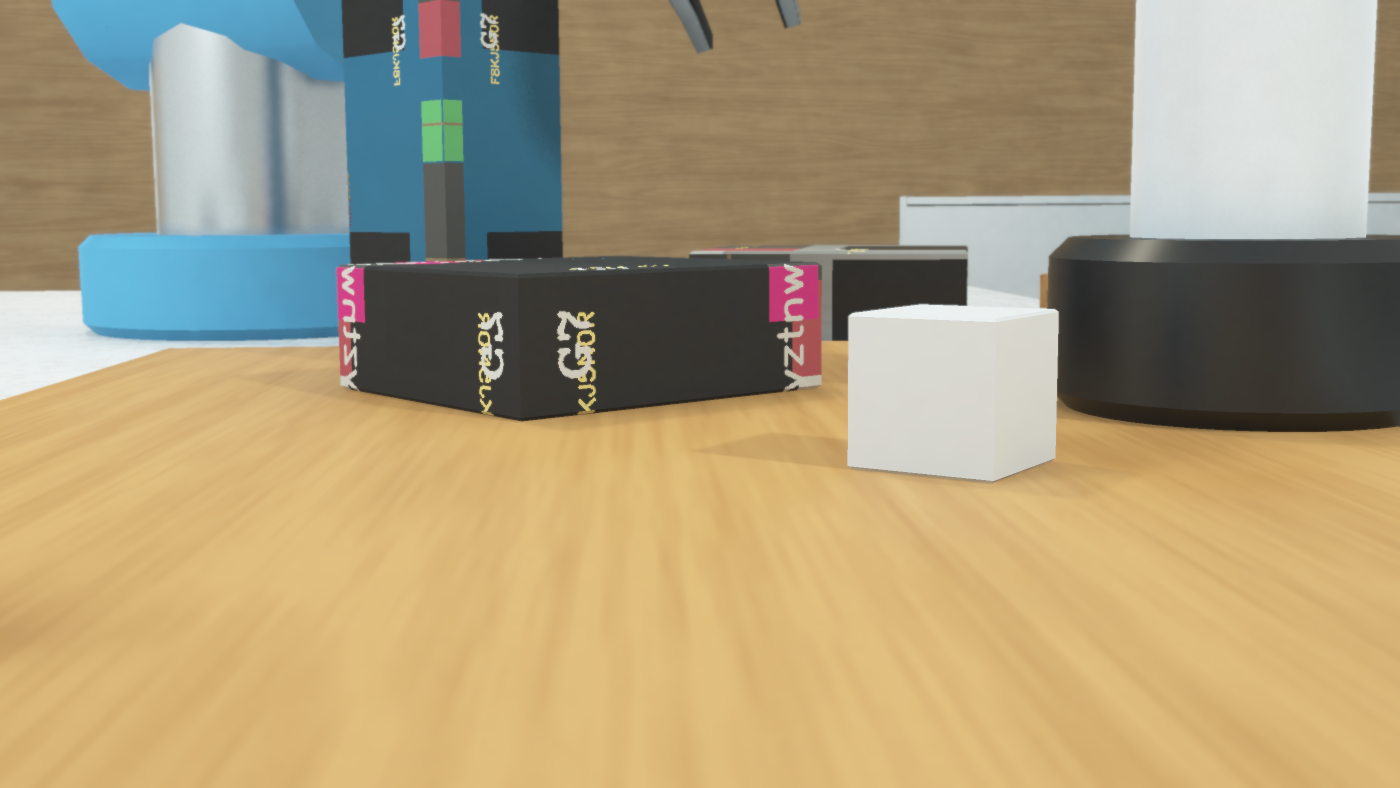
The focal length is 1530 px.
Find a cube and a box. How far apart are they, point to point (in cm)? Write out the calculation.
Cube: pixel (952, 390), depth ≈ 23.2 cm
Box: pixel (578, 332), depth ≈ 30.6 cm
Gap in the image plane ≈ 6.4 cm
Depth gap = 30.6 − 23.2 = 7.4 cm
Straight-line distance = √(gap in the image plane² + depth gap²) = √(6.4² + 7.4²) = 9.8 cm
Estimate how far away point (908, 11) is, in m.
2.919
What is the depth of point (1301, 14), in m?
0.283
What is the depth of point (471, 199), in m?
0.388
